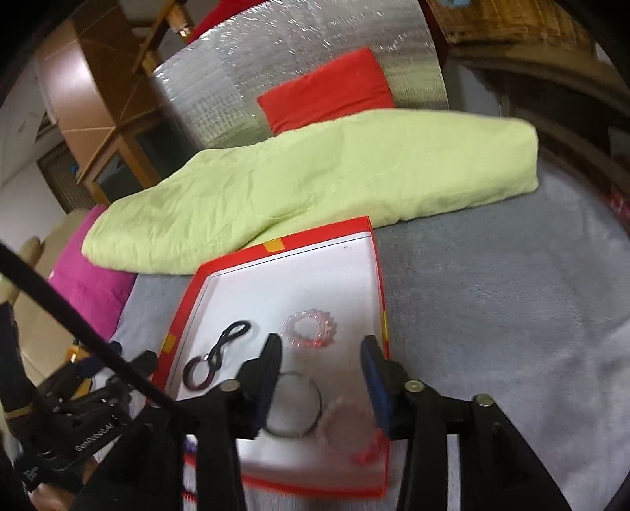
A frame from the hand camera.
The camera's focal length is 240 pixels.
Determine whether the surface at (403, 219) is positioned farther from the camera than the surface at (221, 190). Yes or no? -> no
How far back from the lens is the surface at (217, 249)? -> It's roughly 0.341 metres from the lens.
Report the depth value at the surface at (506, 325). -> Looks like 0.161 metres.
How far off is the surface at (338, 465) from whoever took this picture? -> I'd say 0.138 metres.
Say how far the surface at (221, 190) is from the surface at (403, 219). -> Just about 0.292 metres.
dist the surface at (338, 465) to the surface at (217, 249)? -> It comes to 0.318 metres.
